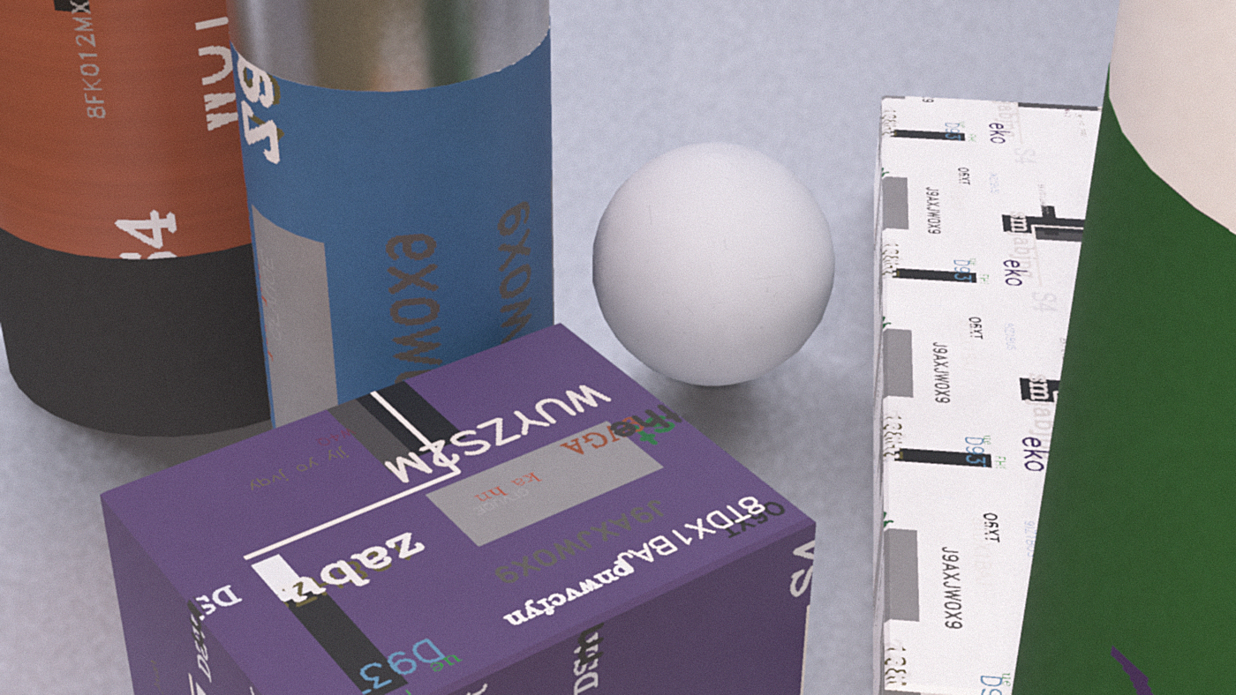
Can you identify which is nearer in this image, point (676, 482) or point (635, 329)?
point (676, 482)

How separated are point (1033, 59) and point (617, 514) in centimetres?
28.5

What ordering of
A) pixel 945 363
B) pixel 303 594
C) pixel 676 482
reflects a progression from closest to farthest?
1. pixel 303 594
2. pixel 676 482
3. pixel 945 363

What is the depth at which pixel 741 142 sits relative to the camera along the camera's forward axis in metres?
0.49

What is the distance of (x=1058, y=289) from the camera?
0.38 meters

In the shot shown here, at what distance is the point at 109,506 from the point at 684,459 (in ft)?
0.28

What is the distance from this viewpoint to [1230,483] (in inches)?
6.22

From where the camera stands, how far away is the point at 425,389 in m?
0.31

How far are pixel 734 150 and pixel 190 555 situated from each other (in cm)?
14.8

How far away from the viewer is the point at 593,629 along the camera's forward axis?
0.880ft

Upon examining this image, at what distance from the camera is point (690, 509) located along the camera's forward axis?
0.946 feet

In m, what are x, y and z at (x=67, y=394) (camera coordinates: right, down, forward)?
(-0.106, 0.009, 0.383)

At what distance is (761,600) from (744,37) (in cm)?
28.1

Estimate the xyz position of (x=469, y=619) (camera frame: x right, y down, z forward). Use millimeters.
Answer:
(-20, 37, 268)

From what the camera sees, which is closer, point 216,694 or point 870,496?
point 216,694

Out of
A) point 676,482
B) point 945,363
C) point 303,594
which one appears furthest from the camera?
point 945,363

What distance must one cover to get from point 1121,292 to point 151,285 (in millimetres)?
236

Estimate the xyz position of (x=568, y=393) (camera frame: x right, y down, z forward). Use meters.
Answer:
(-0.008, 0.007, 0.313)

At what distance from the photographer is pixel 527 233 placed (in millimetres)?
325

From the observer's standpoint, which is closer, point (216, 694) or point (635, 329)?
point (216, 694)

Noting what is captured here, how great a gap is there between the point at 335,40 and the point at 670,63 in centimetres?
24.2

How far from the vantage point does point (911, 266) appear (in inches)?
15.39

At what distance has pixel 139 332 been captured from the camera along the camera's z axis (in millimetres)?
370
